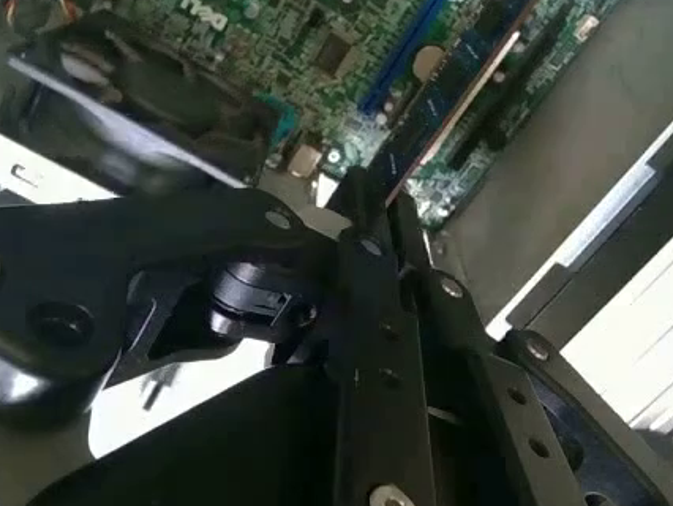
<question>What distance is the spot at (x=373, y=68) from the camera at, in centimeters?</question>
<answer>33.9 centimeters from the camera.</answer>
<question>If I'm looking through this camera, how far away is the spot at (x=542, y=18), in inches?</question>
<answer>Close to 12.7 inches.</answer>
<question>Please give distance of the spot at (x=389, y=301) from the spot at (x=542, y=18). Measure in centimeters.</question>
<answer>I get 27.5 centimeters.</answer>
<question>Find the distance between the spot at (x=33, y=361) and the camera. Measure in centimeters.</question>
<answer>Depth: 6.6 centimeters.</answer>
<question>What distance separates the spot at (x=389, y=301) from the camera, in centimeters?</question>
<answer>About 10.2 centimeters.</answer>
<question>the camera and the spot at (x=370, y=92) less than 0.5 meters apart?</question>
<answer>Yes.</answer>
